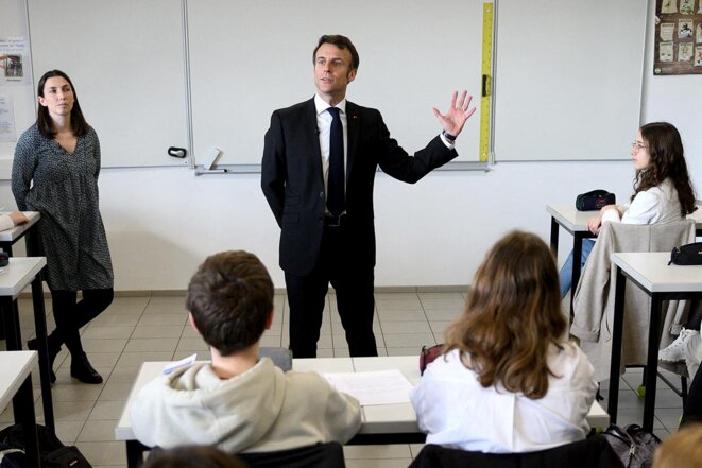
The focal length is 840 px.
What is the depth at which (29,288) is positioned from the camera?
5.52 metres

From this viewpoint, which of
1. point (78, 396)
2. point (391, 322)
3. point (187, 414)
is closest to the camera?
point (187, 414)

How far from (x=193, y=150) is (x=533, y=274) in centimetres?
381

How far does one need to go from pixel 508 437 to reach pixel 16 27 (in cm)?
439

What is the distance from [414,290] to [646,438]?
10.6ft

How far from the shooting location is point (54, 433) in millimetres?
3256

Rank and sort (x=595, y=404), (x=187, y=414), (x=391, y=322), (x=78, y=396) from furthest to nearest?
(x=391, y=322) → (x=78, y=396) → (x=595, y=404) → (x=187, y=414)

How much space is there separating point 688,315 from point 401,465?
4.46 ft

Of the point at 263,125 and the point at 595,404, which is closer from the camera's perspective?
the point at 595,404

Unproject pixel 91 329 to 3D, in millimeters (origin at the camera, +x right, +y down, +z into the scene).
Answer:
(-1519, 560, 4934)

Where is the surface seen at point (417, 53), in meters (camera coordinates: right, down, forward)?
(0.42, -1.13, 5.25)

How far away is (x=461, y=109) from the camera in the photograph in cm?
336

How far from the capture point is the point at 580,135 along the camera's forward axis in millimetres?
5430

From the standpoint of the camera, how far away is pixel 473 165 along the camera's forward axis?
547 cm

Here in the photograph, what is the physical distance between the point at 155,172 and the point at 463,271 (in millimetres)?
2128

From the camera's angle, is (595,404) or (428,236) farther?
(428,236)

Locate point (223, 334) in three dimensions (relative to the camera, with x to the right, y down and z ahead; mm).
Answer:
(-267, 211, 1762)

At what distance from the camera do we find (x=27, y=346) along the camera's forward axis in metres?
4.48

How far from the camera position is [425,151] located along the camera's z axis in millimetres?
3428

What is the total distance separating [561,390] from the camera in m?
1.84

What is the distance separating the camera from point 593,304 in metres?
3.66

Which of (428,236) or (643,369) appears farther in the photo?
(428,236)

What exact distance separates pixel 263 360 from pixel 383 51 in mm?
3785
